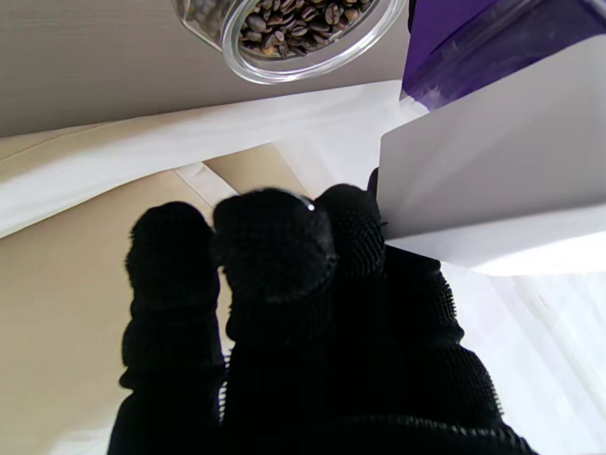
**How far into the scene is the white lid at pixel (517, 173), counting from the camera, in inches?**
2.9 inches from the camera.

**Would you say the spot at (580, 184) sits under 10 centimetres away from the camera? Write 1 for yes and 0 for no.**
1

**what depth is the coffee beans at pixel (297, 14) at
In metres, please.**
Close to 0.191 metres.

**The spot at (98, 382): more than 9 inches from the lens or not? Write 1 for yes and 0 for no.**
1

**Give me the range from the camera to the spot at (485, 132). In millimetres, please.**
Roughly 83 millimetres from the viewpoint.

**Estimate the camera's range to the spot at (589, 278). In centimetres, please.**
Somewhere near 59.8 centimetres.

